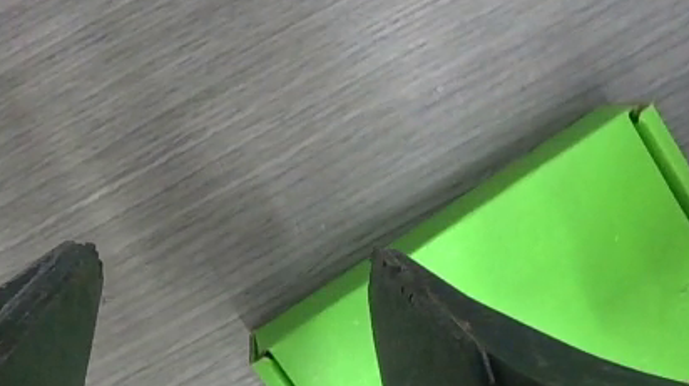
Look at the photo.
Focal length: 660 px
Question: Right or left: which way to slide the gripper toward the box at (597,241)?
Answer: Right

Question: How far away along the pointing direction is the box at (597,241) from the gripper fingertips (meters)?
Answer: 0.019m

